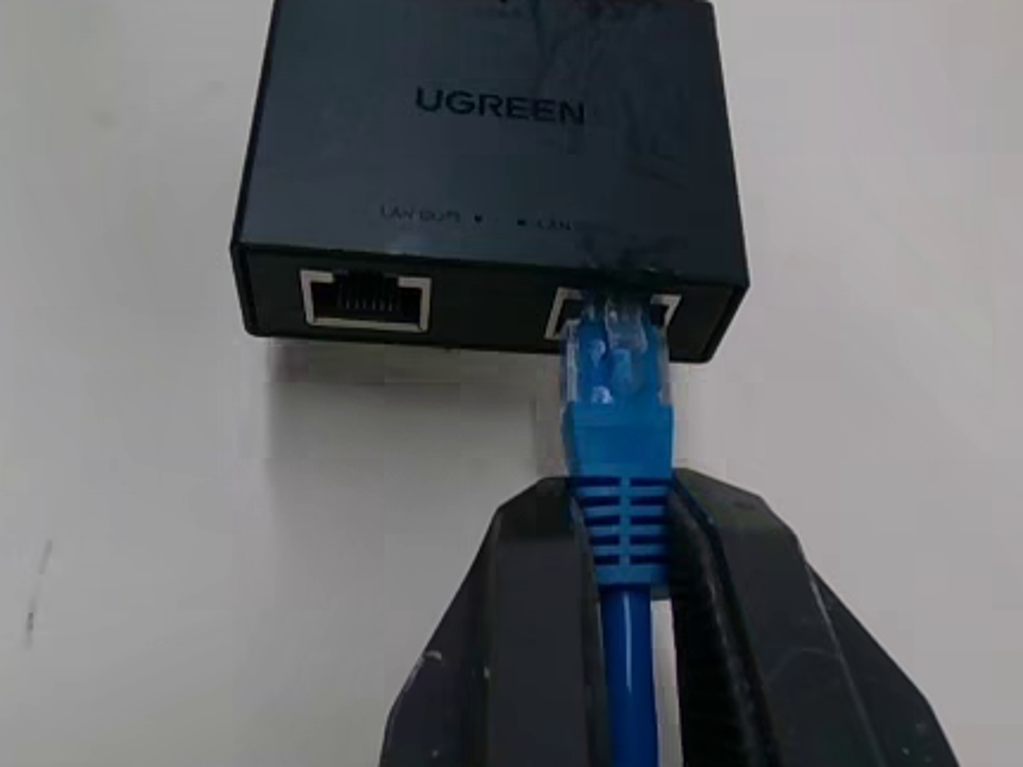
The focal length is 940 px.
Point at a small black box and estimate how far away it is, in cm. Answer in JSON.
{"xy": [483, 153], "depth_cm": 10.2}
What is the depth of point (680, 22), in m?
0.116
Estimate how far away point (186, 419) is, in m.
0.119
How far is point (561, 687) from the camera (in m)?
0.064
